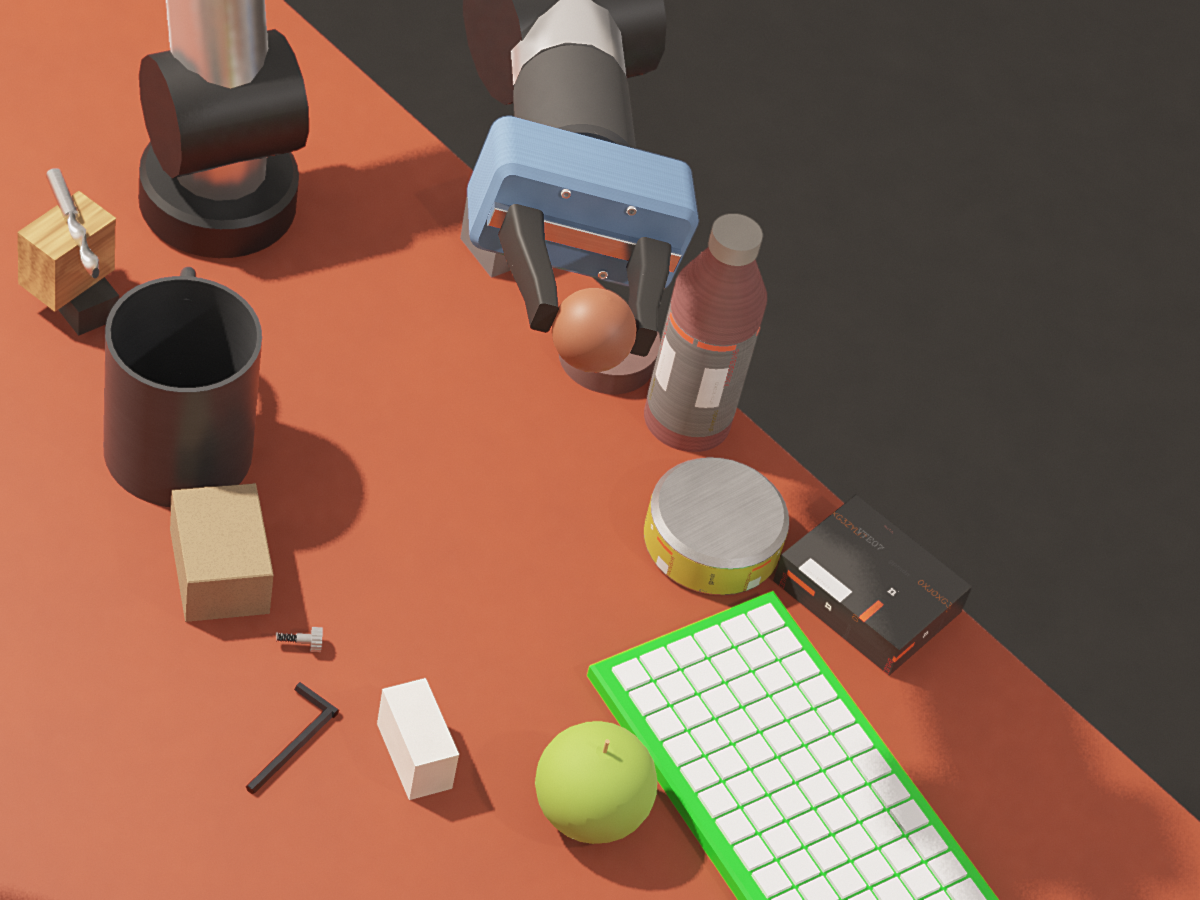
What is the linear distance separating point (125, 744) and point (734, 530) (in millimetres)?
383

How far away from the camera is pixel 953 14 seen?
3464 mm

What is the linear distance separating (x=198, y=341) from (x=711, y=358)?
31.0cm

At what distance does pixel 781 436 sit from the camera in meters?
2.977

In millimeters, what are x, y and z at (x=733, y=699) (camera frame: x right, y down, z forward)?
(77, 145, 1610)

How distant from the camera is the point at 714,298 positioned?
165.0 cm

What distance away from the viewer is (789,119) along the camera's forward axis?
3.296 metres

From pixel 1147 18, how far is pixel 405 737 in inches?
88.45

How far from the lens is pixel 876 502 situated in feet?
9.638

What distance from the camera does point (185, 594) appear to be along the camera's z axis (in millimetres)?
1593

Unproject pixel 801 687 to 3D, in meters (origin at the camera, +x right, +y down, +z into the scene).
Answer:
(0.118, 0.139, 1.624)

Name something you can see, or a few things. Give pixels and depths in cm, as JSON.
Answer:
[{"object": "mug", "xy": [180, 353], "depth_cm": 168.3}]

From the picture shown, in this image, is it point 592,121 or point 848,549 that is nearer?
point 592,121

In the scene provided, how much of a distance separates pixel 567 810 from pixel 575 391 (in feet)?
1.123

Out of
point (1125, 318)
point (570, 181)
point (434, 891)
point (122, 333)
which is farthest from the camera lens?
point (1125, 318)

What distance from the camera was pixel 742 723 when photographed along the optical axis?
1600 millimetres

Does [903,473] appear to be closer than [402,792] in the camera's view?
No

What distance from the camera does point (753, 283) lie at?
1653 millimetres
